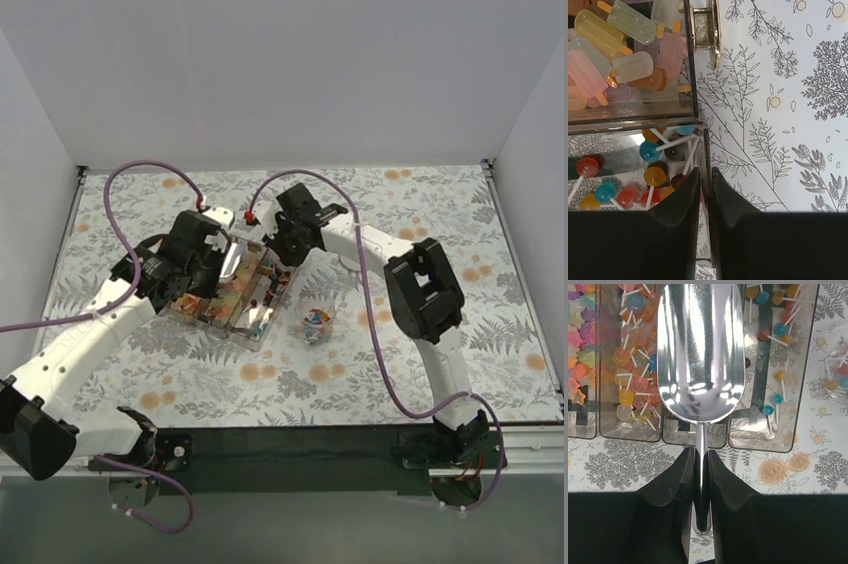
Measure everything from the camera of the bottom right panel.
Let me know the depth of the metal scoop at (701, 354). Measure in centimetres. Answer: 12.6 cm
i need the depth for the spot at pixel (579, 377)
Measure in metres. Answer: 0.324 m
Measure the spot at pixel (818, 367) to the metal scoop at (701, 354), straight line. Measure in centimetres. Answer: 24.7 cm
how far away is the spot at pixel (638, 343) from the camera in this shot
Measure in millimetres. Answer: 297 mm
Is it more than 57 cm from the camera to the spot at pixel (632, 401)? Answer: no
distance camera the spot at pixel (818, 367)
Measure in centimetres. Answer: 31.4 cm
